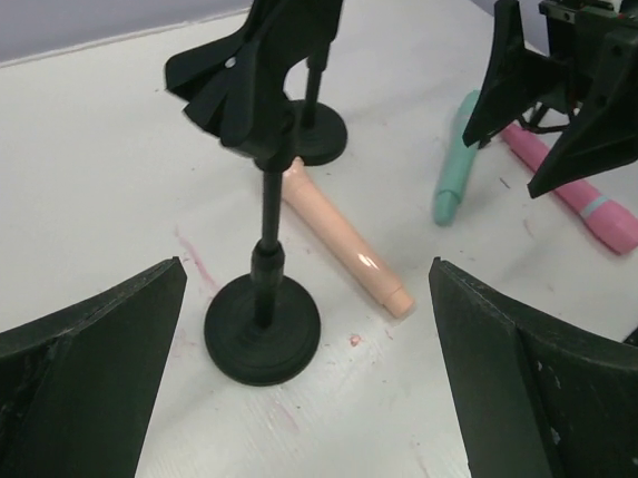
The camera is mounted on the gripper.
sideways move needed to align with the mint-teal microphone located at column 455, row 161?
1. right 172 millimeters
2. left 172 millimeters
1
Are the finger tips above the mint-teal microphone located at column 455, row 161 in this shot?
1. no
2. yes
1
